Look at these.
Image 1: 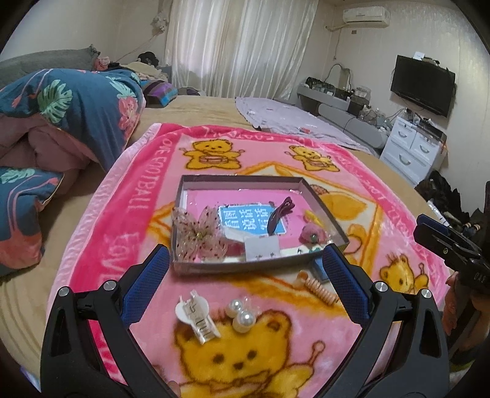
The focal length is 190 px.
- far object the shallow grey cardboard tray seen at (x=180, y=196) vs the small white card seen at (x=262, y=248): the shallow grey cardboard tray
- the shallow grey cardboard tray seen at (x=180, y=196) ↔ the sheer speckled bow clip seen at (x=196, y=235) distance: 11.0 centimetres
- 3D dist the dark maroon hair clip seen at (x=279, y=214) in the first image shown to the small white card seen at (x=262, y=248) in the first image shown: 9.1 centimetres
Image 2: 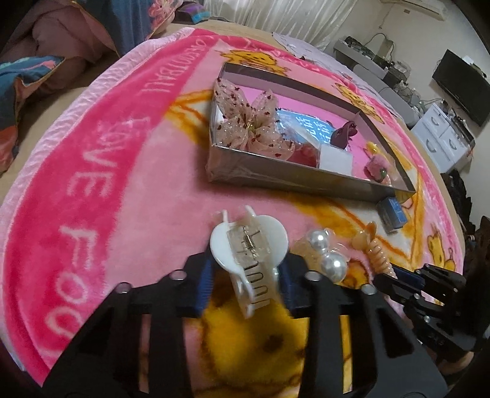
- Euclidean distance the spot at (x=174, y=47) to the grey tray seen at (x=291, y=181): 44.0 centimetres
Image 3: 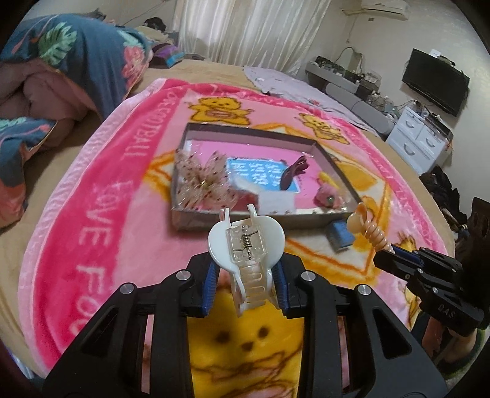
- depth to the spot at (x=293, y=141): 41.9 centimetres
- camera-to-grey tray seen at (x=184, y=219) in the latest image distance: 20.6 centimetres
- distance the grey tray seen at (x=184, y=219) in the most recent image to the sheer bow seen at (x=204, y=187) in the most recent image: 5.8 centimetres
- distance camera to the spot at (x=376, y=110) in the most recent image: 147.8 centimetres
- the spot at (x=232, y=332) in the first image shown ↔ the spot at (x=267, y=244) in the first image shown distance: 15.1 centimetres
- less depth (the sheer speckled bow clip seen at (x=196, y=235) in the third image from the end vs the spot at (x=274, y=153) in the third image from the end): the sheer speckled bow clip seen at (x=196, y=235) in the third image from the end
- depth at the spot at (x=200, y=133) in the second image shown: 19.3 centimetres
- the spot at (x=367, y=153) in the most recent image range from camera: 59.7 centimetres
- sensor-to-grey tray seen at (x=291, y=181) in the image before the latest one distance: 16.2 centimetres
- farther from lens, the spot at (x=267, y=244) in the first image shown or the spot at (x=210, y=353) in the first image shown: the spot at (x=267, y=244) in the first image shown
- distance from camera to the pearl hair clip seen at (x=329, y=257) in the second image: 11.1 centimetres
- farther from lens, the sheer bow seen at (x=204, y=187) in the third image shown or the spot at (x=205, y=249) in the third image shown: the sheer bow seen at (x=204, y=187) in the third image shown
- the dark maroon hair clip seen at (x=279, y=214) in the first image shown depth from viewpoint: 35.7 centimetres
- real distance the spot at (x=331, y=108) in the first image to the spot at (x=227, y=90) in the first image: 147.6 centimetres
